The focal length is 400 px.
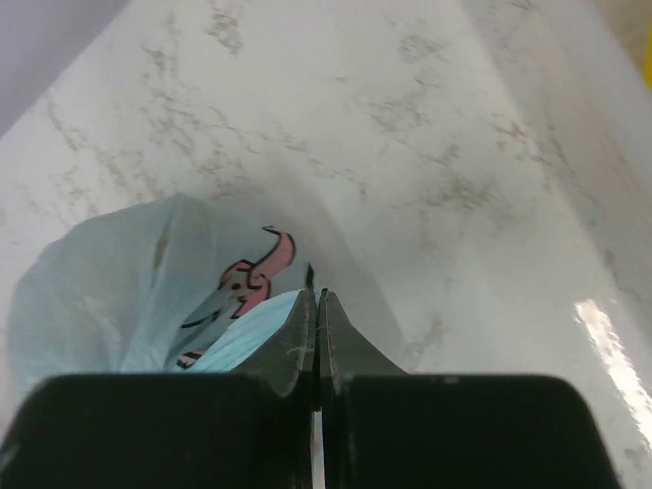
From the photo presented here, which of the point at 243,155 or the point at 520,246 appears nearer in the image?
the point at 520,246

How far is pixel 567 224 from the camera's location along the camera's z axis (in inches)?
8.55

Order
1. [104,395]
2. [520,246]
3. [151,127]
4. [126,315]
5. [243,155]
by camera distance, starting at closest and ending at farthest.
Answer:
[104,395] → [126,315] → [520,246] → [243,155] → [151,127]

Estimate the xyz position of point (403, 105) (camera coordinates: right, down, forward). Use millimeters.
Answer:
(53, -93, 263)

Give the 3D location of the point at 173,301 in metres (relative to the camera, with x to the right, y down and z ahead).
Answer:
(-0.074, 0.027, 0.195)

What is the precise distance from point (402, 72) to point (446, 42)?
32 mm

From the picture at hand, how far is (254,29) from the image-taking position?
0.33m

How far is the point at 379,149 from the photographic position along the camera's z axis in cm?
27.0

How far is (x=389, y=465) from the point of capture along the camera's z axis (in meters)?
0.03

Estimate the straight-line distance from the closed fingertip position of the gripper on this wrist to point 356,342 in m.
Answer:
0.06

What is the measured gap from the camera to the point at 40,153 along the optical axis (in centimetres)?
46.5

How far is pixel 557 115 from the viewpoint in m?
0.22

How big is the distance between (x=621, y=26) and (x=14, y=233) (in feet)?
2.00

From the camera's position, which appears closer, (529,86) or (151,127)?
(529,86)

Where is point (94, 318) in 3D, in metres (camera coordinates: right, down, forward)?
(-0.117, 0.037, 0.201)

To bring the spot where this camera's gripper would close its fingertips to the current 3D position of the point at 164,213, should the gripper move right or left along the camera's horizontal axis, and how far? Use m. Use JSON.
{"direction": "left", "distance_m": 0.087}

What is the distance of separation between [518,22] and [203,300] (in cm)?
23.9

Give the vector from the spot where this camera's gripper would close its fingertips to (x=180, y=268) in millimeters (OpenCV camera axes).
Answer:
(-72, -9, 56)

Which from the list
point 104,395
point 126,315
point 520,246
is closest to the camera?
point 104,395

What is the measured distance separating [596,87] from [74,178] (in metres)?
0.47

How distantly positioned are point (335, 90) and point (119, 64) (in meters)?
0.26

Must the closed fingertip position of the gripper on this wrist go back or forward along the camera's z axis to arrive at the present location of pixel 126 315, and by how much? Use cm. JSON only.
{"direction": "forward", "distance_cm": 4.9}

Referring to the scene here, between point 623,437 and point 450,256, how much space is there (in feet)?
0.41

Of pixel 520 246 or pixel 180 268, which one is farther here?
pixel 520 246

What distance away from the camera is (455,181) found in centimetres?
24.6

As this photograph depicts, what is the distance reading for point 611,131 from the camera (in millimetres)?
210

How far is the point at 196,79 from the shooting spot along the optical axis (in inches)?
13.87
